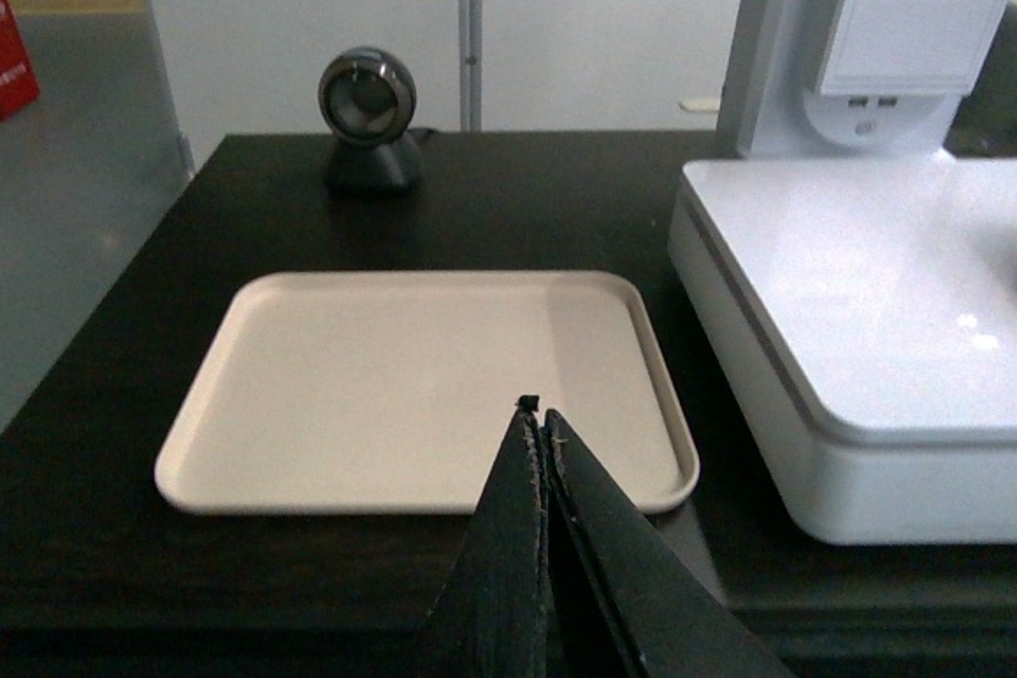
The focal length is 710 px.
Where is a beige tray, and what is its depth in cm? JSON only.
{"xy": [352, 392], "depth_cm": 46.0}
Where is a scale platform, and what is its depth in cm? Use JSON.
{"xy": [914, 445], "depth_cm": 31.8}
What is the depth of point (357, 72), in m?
0.64
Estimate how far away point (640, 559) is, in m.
0.07
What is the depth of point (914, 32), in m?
0.53
